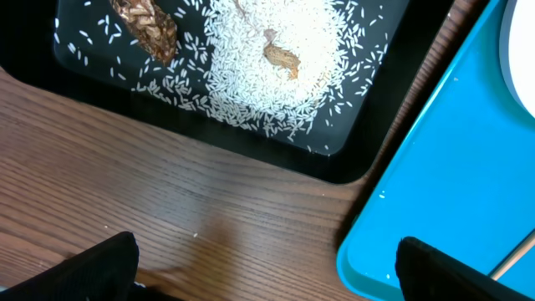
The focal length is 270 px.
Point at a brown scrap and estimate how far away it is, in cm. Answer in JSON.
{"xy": [281, 58], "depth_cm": 20.2}
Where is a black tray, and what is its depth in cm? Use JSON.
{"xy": [338, 165], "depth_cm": 23.1}
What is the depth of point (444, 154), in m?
0.24
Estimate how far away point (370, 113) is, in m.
0.22
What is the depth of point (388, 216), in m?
0.26
